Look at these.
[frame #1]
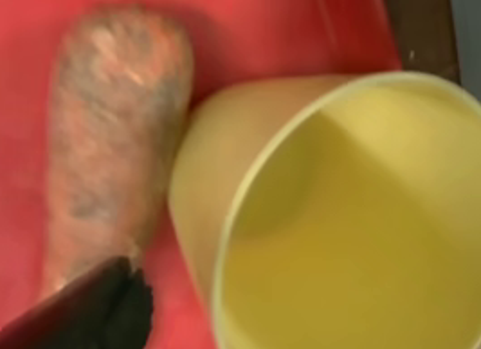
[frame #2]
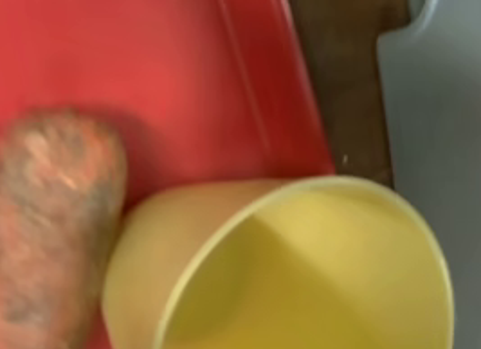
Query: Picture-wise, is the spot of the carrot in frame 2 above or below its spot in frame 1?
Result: Below
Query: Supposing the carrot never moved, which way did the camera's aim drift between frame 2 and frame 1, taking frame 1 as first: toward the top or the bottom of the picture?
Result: The top
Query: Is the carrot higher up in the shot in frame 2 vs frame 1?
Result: No
